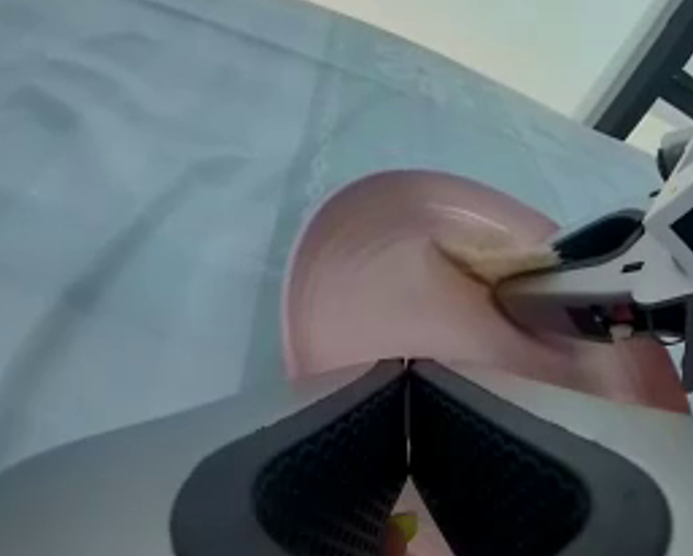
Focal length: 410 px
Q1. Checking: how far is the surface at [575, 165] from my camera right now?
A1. about 49.2 cm

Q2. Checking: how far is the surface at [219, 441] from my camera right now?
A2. about 7.8 cm

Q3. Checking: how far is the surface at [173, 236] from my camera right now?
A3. about 20.1 cm

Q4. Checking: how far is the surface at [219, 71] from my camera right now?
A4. about 30.9 cm

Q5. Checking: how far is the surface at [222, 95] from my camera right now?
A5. about 28.9 cm

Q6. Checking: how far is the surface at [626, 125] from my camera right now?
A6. about 90.5 cm

